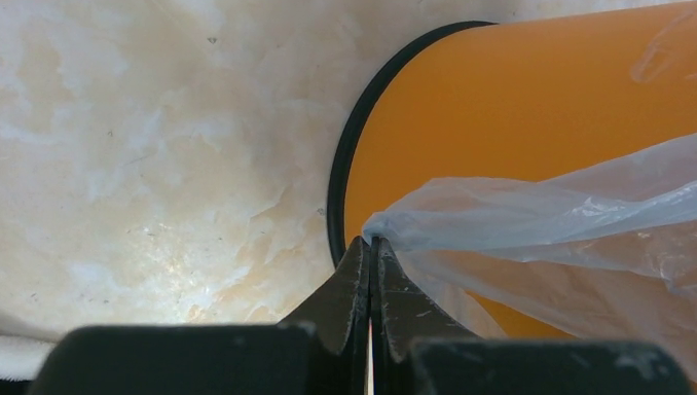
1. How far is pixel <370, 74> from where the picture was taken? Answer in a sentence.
I'd estimate 26.1 centimeters.
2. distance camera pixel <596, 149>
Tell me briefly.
Roughly 13.5 centimeters from the viewpoint.
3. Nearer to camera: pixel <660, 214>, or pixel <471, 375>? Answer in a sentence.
That's pixel <471, 375>.
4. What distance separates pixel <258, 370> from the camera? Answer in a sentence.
It's about 3.4 centimeters away.
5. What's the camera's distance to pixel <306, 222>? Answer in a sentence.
I'd estimate 26.1 centimeters.
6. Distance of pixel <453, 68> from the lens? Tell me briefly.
Looks like 21.5 centimeters.
